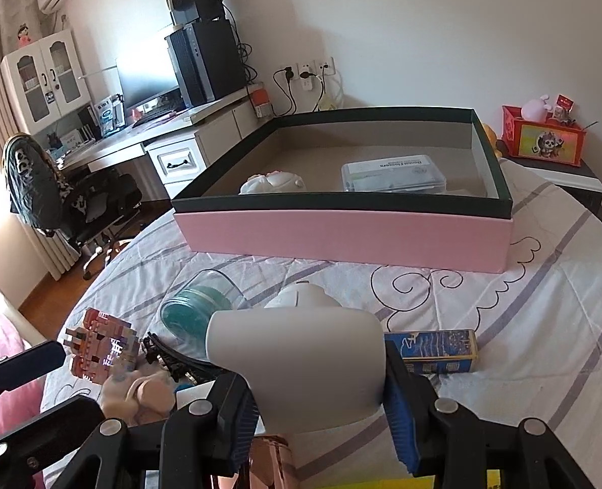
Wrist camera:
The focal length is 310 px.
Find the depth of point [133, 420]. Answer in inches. 4.7
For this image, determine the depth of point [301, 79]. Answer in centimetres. 128.8
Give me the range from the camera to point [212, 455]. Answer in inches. 2.3
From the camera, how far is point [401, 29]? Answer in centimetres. 100.6
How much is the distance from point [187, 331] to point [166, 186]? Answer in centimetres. 123.1
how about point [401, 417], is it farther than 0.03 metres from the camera yes
